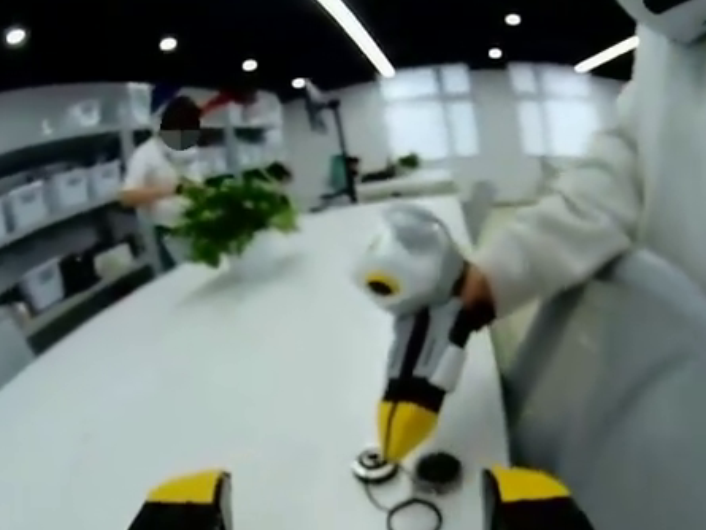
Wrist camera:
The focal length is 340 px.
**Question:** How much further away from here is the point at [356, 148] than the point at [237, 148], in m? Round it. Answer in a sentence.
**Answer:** The range offset of the point at [356, 148] beyond the point at [237, 148] is 1.7 metres.

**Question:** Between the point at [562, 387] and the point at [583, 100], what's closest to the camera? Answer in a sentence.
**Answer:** Measured from the camera, the closer of the point at [562, 387] and the point at [583, 100] is the point at [562, 387].

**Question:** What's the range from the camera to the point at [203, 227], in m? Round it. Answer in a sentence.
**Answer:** The distance between the camera and the point at [203, 227] comes out to 0.8 metres.

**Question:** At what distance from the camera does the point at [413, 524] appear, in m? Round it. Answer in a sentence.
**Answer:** The point at [413, 524] has a depth from the camera of 0.2 metres.

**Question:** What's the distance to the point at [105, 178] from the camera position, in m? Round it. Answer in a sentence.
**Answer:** From the lens, the point at [105, 178] is about 1.8 metres away.

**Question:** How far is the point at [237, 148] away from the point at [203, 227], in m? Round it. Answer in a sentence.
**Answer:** The point at [203, 227] lies at a distance from the point at [237, 148] of about 3.1 metres.

